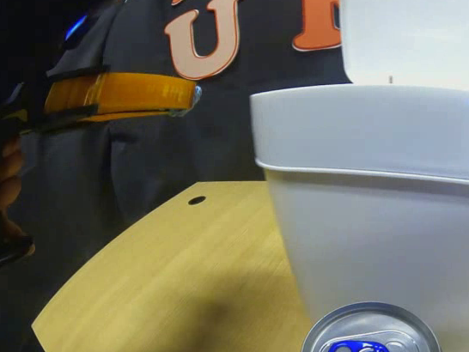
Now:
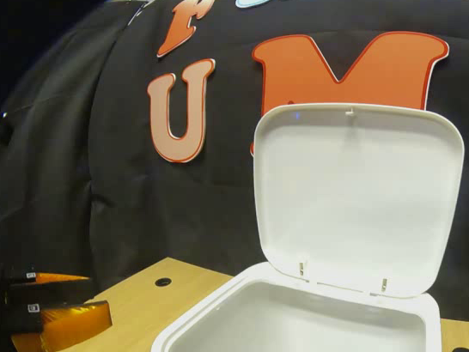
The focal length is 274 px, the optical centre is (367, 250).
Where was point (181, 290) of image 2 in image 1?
[218, 203]
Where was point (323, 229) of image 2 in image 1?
[415, 51]
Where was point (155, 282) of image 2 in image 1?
[189, 201]
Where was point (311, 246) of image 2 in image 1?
[398, 65]
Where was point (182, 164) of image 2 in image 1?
[212, 77]
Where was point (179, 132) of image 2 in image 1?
[207, 51]
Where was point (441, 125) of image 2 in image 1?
out of view
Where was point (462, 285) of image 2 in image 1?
out of view
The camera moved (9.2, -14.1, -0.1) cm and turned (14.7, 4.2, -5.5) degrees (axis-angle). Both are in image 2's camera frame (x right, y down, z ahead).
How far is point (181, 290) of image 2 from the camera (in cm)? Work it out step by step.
Match in image 1: (218, 203)
Lens distortion: too large to triangulate
Depth: about 62.5 cm
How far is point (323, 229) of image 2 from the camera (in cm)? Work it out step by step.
Match in image 1: (415, 51)
Lens distortion: too large to triangulate
Depth: about 25.8 cm
